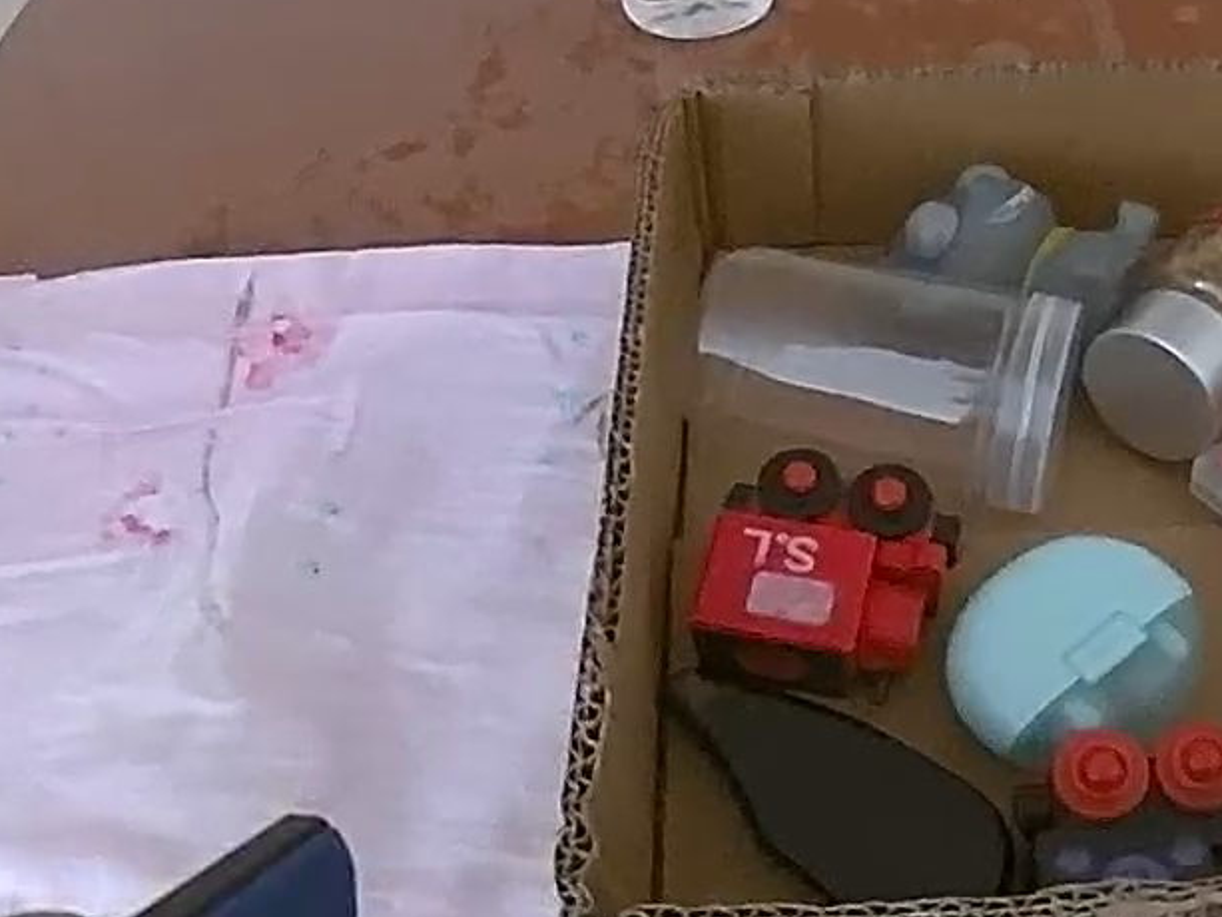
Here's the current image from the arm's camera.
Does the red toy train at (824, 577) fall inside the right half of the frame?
yes
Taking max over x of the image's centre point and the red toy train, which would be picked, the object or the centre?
the object
